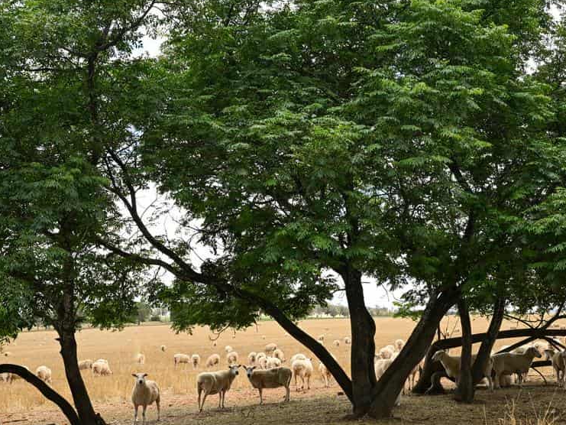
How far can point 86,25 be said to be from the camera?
11.6 meters

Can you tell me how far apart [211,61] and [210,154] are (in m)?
2.68

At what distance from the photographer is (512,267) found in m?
13.3

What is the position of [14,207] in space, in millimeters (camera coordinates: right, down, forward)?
(-4241, -77, 11008)

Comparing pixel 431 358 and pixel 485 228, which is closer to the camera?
pixel 485 228

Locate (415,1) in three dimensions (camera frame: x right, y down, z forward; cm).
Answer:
(252, -399, 1286)

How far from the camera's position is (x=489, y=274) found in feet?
44.8

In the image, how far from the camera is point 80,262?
1362cm

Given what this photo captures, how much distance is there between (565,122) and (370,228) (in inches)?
239

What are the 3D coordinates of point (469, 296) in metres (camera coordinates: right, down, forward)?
(3.95, 1.77, 14.30)

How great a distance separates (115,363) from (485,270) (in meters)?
32.9

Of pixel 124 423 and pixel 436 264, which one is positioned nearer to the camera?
pixel 436 264

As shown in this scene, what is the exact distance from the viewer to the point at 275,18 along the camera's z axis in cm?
1498

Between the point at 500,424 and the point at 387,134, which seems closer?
the point at 387,134

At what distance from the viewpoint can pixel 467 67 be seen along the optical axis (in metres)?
12.2

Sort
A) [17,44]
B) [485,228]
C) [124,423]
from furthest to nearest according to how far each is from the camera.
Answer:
[124,423] → [485,228] → [17,44]

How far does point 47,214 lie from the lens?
10.5m

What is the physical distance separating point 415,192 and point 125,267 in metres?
6.64

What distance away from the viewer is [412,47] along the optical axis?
42.8 ft

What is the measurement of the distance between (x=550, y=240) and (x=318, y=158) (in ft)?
16.0

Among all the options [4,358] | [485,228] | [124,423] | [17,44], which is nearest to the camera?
[17,44]

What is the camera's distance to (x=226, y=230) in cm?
1492

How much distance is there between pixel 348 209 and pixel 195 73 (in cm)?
484
